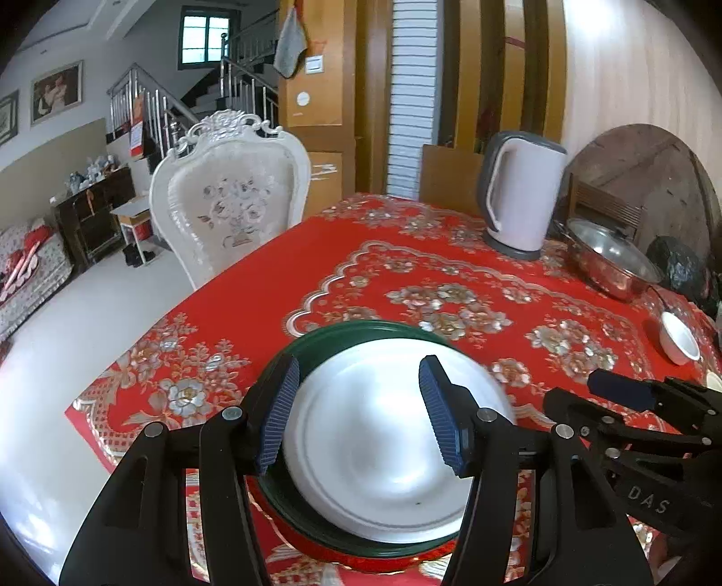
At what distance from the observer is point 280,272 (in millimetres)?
423

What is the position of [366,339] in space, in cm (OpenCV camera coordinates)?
(0.7, 3.3, 21.2)

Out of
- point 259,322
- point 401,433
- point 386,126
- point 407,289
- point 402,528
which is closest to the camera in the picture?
point 402,528

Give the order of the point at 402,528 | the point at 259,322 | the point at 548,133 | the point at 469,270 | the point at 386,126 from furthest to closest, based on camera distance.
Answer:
the point at 386,126
the point at 548,133
the point at 469,270
the point at 259,322
the point at 402,528

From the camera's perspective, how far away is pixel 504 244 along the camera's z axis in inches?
19.51

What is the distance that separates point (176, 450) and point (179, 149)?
76.3cm

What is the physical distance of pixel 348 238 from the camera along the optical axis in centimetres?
51.7

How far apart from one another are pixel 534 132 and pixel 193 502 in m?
1.275

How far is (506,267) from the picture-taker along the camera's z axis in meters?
0.458

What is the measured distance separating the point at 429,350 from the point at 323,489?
0.124 meters

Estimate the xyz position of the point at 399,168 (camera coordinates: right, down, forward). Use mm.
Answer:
(174, -534, 1079)

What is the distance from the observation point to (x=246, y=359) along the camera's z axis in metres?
0.285

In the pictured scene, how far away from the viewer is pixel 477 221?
24.97 inches

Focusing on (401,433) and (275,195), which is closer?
(401,433)

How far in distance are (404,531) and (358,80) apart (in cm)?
121.3

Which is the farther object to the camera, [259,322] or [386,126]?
[386,126]

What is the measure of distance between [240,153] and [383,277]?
0.572 m

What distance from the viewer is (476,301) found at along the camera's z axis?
14.68 inches

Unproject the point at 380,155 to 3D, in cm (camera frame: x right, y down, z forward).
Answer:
(9.3, -58.3, 105.0)

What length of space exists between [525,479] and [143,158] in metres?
3.079

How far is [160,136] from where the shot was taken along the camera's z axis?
167.8 centimetres

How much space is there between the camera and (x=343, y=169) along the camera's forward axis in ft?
3.523

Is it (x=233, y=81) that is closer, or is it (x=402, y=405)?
(x=402, y=405)
